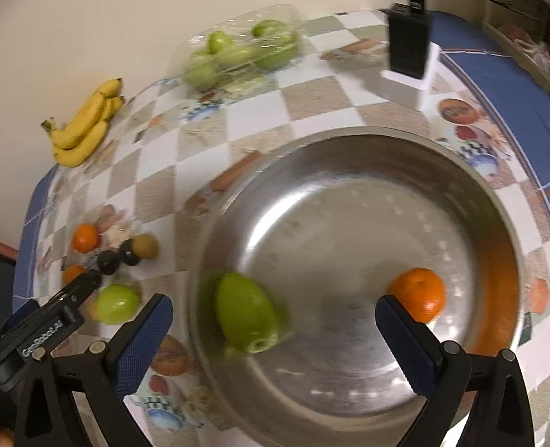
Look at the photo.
[request] Compute the depth of the white block located at (405,90) in camera coordinates. In metres, please.
[reply] Approx. 0.18 meters
[request] Has the orange located at (418,299) got more than 0.06 meters of space between it and the camera?
[reply] Yep
[request] Determine the distance from the surface at (151,172) to the steel bowl located at (352,420). In metres, please.
[reply] Approx. 0.32 meters
[request] Can you estimate how far the white block located at (405,90) is from the green mango located at (246,317)? In metres, please.
[reply] Approx. 0.24 meters
[request] Compute the depth of the steel bowl located at (352,420) in camera coordinates. In metres, please.
[reply] Approx. 0.12 meters
[request] The surface at (151,172) is how far from the camera? In metres, please.
[reply] Approx. 0.26 meters
